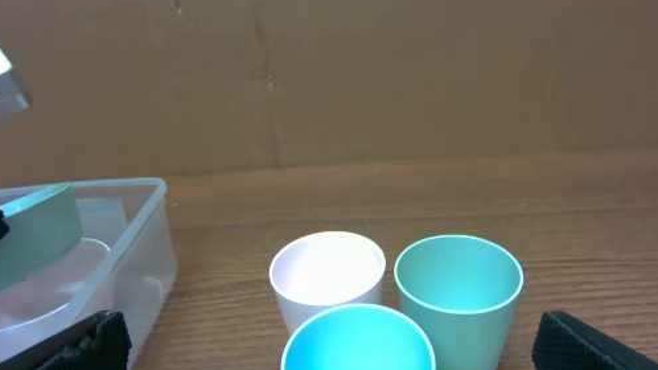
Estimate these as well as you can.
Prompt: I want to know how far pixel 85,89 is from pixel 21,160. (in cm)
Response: 17.1 cm

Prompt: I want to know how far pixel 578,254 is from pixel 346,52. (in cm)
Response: 35.7 cm

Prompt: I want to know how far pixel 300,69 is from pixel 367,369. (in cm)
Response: 41.9 cm

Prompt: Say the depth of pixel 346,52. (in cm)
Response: 56.2 cm

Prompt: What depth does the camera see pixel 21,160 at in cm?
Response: 64.9 cm

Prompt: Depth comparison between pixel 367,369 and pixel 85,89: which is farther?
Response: pixel 85,89

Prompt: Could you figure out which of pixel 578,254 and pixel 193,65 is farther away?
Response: pixel 193,65

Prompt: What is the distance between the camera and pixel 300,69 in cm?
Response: 57.4 cm

